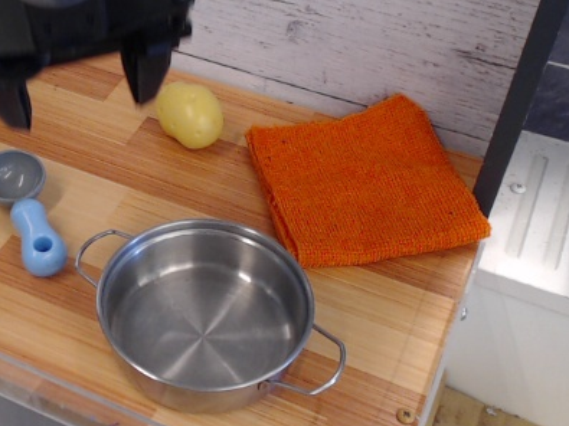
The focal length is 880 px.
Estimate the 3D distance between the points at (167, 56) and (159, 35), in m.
0.01
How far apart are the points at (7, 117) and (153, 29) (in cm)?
7.4
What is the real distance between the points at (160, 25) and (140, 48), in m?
0.01
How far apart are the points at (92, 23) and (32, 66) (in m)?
0.04
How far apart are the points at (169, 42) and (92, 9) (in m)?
0.05
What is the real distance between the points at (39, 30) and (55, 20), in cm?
0.8
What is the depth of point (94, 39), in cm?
33.6
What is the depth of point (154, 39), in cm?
35.2
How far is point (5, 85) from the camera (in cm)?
34.8
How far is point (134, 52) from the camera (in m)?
0.36
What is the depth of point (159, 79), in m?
0.38
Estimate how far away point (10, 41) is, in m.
0.34
